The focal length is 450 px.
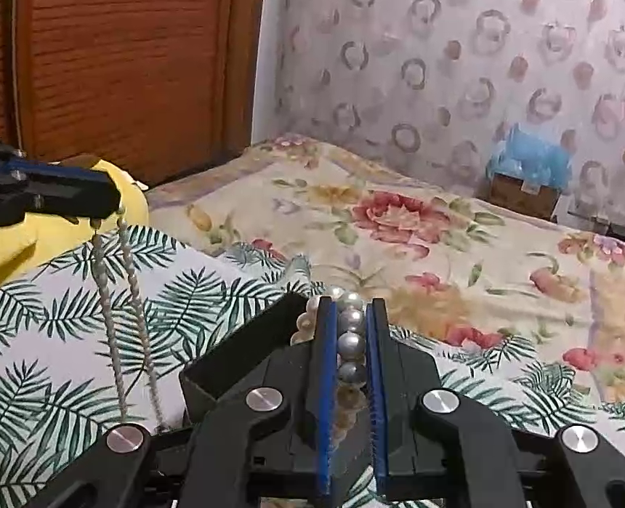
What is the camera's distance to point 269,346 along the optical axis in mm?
374

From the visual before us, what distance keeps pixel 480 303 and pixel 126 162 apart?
3.169 ft

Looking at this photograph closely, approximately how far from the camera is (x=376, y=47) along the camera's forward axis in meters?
1.990

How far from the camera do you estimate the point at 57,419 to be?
0.971ft

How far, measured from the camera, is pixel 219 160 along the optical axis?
1.455 meters

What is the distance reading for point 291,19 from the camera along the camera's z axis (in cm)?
212.0

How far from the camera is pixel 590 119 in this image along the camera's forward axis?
5.446 ft

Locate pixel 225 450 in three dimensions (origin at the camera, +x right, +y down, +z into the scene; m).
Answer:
(-0.015, 0.034, 0.071)

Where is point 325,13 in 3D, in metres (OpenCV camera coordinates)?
(0.047, -1.203, 2.023)

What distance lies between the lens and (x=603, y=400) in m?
0.675

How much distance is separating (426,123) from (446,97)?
6.47 inches

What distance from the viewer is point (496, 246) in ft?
3.788

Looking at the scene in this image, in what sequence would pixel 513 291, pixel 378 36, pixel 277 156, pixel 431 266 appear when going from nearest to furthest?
pixel 513 291 → pixel 431 266 → pixel 277 156 → pixel 378 36

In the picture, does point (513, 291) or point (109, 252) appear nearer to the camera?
point (109, 252)

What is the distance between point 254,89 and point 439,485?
251.8 cm

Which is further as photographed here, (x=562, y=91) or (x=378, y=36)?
(x=378, y=36)

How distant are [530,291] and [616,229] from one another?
1.174 metres
